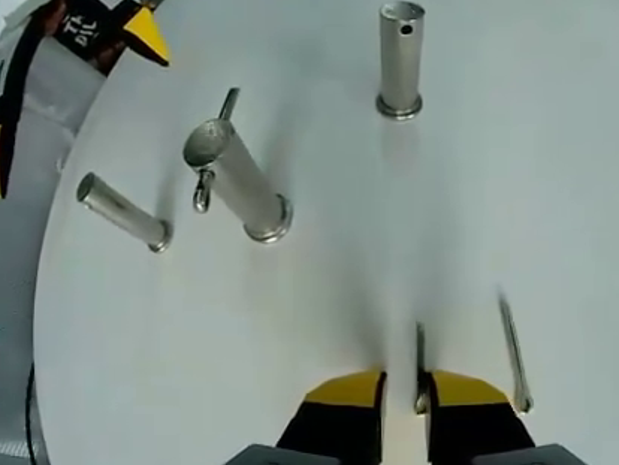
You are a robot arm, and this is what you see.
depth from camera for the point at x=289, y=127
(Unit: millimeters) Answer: 177
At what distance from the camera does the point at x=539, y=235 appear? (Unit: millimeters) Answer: 122
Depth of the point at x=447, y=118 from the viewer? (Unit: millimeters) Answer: 156
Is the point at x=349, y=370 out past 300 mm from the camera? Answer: No.
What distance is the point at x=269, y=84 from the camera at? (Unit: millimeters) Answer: 196
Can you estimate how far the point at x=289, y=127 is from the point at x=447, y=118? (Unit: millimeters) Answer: 90
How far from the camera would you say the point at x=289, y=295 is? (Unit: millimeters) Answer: 141
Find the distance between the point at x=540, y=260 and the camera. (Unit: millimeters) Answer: 118
